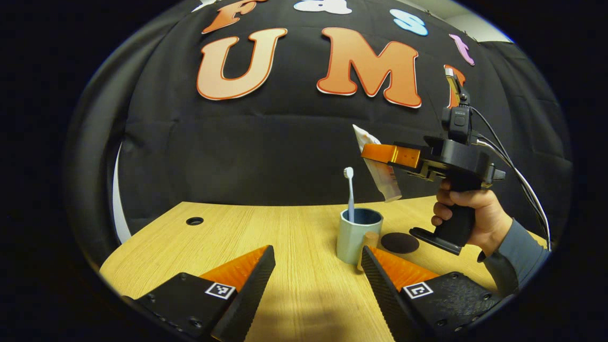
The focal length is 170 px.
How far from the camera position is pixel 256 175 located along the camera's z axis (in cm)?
51.7

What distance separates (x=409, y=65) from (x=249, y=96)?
565 mm

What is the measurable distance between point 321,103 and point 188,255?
56.0cm

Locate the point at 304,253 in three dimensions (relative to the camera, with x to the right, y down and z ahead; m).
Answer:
(-0.001, 0.194, 0.316)

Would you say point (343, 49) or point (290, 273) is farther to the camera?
point (343, 49)

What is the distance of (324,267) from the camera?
0.272m

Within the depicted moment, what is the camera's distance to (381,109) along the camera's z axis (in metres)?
0.475

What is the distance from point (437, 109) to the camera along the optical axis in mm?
482

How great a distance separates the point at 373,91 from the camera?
0.448m

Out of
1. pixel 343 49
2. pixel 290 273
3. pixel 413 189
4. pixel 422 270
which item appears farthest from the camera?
pixel 413 189

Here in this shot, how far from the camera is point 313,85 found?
17.33 inches

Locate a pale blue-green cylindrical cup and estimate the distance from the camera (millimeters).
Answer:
(358, 234), 259 millimeters

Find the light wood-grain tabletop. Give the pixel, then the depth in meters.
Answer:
[272, 229], 0.413 meters

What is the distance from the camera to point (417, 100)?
457mm

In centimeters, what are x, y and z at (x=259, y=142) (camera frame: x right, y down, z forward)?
(-13.2, -9.5, 48.5)

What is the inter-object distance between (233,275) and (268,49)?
58.7cm

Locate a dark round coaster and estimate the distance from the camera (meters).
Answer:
(399, 241), 0.328 meters

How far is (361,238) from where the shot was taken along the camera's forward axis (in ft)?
0.847

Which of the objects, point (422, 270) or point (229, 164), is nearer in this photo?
point (422, 270)

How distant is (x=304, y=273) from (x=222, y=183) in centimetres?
40.8

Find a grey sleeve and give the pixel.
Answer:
[519, 251]

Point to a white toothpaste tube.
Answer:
(381,175)
